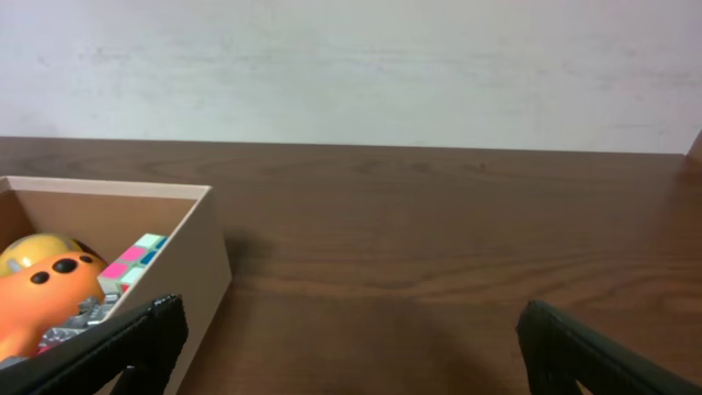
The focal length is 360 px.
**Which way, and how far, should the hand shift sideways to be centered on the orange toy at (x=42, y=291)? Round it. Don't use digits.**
left eight inches

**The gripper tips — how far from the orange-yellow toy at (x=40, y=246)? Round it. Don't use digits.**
thirteen inches

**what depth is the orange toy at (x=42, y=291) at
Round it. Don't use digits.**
nine inches

